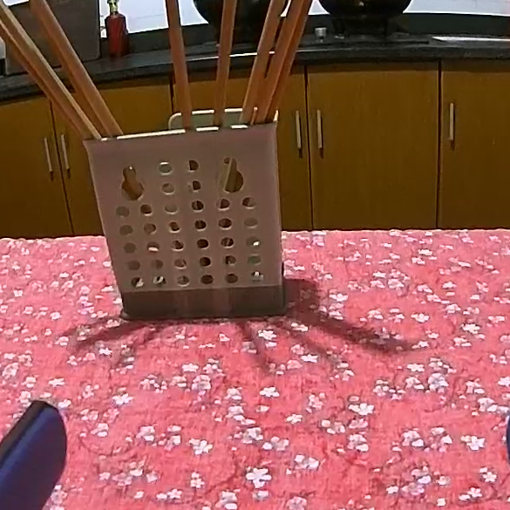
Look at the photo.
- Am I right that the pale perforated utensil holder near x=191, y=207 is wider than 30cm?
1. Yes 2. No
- 2. No
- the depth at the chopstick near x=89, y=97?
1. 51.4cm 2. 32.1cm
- 2. 32.1cm
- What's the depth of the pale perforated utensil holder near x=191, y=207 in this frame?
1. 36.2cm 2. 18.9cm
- 1. 36.2cm
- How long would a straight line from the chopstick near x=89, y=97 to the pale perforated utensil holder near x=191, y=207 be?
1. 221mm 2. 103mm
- 2. 103mm
